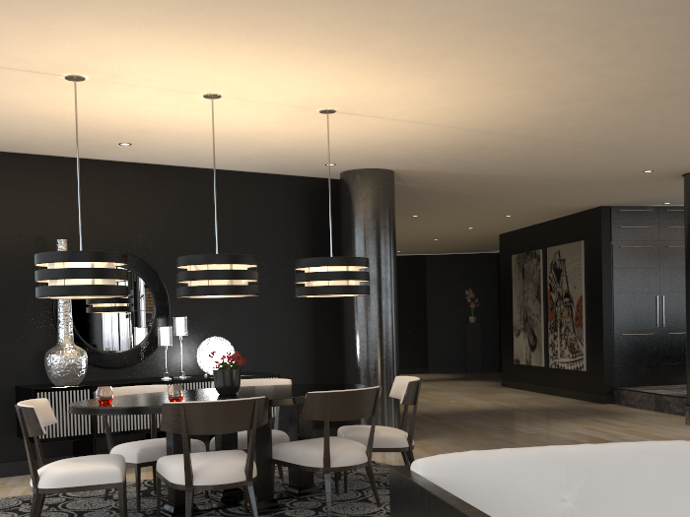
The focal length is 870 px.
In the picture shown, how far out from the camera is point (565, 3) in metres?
4.36

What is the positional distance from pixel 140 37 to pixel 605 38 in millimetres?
2504

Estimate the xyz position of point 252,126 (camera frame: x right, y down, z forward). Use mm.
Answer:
(-703, -996, 6766)

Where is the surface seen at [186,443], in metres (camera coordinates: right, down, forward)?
(-0.89, 1.04, 4.81)

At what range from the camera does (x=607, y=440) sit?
8389 millimetres

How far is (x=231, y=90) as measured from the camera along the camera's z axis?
5.73m

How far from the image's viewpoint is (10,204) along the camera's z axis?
24.3 feet

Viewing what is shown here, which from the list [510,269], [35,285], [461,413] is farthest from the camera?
[510,269]

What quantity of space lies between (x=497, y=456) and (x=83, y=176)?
5.92 metres

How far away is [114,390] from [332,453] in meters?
1.73

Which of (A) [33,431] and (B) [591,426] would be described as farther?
(B) [591,426]

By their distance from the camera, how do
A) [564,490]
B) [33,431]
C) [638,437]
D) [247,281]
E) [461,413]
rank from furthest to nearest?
[461,413] > [638,437] > [247,281] > [33,431] > [564,490]

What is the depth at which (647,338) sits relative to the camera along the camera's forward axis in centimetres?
1209

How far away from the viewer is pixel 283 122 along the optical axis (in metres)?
6.67

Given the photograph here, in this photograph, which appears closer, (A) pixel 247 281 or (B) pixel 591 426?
(A) pixel 247 281

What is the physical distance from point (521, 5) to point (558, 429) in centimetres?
598

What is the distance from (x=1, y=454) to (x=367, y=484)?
3170 millimetres

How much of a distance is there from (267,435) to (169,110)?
2386mm

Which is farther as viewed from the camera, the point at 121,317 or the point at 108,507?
the point at 121,317

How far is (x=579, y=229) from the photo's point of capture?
12.7m

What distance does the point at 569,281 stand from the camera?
1294 cm

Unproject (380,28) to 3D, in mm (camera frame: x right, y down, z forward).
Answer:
(185, -1178, 4634)

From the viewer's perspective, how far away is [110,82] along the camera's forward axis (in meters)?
5.47
